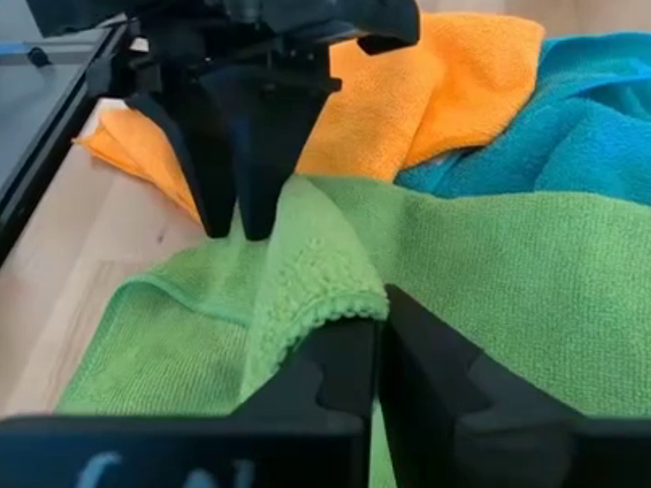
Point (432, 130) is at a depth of 26.8 centimetres.
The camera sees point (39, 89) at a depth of 182.3 centimetres.
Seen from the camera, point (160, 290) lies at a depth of 25.5 centimetres.
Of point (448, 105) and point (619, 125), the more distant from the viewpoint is point (448, 105).
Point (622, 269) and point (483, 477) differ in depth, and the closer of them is point (483, 477).
